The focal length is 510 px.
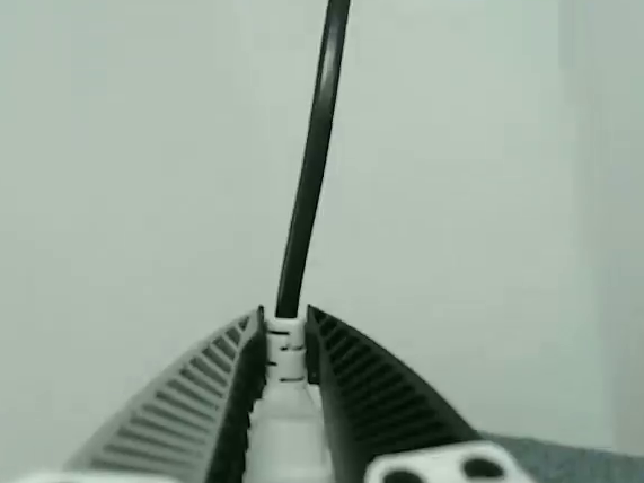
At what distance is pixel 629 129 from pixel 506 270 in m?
0.173

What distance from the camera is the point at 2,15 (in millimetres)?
423

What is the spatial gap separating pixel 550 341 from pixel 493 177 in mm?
185

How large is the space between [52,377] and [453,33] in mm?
480

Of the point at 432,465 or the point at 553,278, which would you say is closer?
the point at 432,465

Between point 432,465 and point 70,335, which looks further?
point 70,335

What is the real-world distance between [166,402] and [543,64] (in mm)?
490

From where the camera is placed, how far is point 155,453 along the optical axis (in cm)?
8.0

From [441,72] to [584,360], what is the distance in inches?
13.14

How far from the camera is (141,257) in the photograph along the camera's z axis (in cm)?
47.8

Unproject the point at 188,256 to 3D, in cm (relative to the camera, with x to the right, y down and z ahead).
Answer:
(-12.7, 1.5, 48.7)

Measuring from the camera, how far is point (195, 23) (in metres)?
0.453

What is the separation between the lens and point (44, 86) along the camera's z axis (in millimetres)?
439

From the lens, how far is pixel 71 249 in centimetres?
45.9

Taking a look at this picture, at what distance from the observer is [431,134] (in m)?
0.492

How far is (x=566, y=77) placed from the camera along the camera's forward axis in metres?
0.476

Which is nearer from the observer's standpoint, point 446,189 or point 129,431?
point 129,431

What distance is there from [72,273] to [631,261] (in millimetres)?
538

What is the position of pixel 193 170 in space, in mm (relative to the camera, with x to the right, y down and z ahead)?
(-120, -66, 475)

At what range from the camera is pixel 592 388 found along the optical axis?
55.1 cm

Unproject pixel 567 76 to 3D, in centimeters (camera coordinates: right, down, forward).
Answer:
(22.9, -15.4, 47.5)
